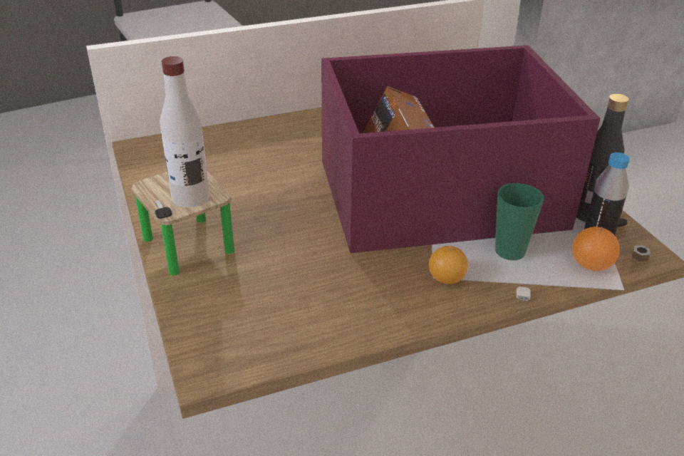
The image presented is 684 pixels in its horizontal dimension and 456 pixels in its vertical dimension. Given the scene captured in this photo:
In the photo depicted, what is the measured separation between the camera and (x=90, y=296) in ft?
7.526

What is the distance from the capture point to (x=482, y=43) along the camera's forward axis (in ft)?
10.170

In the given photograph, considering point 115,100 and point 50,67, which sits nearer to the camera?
point 115,100

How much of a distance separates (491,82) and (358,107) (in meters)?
0.266

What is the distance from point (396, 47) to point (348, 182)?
0.588m

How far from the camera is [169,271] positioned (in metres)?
1.174

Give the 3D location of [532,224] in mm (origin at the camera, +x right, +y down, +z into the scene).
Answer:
(306, -5, 1171)

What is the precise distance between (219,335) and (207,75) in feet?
2.163

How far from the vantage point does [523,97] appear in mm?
1407

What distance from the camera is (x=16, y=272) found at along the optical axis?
2.385 meters

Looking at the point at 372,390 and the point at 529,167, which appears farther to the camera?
the point at 372,390

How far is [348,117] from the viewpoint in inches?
45.23

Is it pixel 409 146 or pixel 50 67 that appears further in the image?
pixel 50 67

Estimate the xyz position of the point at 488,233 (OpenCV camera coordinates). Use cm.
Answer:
(25.2, 0.9, 125.4)

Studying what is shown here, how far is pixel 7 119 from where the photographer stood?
10.585 feet

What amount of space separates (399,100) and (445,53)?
0.165 meters

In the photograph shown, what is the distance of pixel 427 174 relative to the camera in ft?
3.802
